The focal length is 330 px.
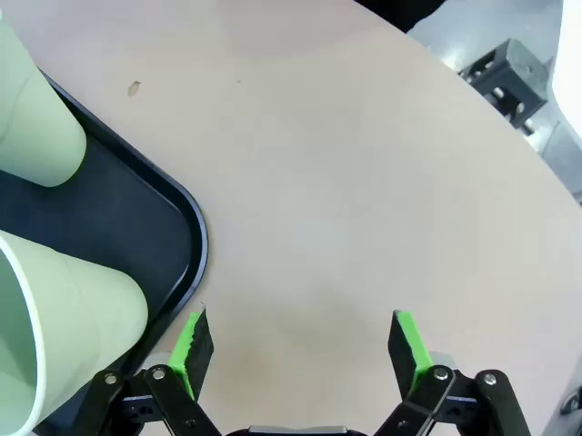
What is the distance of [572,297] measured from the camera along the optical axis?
0.958ft

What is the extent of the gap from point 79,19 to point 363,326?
1.427ft

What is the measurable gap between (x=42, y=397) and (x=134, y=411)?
1.31 inches

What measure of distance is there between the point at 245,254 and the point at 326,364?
0.355 feet

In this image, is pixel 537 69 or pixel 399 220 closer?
pixel 399 220

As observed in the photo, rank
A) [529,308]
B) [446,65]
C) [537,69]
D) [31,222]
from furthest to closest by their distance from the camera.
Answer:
[537,69] > [446,65] > [529,308] > [31,222]

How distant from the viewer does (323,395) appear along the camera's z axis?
0.240m

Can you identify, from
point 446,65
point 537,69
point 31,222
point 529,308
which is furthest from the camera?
point 537,69

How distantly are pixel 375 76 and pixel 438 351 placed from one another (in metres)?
0.263

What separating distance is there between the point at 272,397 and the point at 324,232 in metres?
0.138

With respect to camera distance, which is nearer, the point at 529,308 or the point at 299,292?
the point at 299,292

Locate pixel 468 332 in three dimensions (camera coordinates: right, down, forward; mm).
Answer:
(160, 98, 265)

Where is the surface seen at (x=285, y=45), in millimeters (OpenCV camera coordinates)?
(-10, -175, 285)

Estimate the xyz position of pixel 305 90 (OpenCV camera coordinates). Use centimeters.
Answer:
(0.9, -12.3, 27.9)

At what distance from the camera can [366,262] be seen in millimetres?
262

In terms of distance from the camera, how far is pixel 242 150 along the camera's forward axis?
0.861ft

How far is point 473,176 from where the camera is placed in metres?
0.291

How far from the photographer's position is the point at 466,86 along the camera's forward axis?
311 millimetres

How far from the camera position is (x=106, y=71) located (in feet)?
0.844

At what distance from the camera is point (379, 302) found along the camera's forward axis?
258 millimetres

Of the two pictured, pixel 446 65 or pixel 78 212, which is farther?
pixel 446 65

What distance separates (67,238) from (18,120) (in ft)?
0.378

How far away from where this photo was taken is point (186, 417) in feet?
0.243
